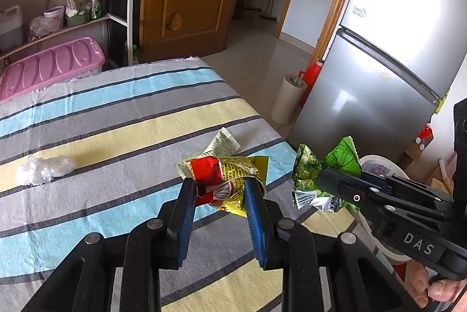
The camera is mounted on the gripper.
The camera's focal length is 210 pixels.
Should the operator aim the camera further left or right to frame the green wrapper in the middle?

right

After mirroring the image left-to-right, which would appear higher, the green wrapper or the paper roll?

the paper roll

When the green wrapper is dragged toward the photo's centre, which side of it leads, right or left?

left

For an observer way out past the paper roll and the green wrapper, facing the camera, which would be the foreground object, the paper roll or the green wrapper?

the paper roll

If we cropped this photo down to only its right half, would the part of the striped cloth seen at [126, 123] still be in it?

no

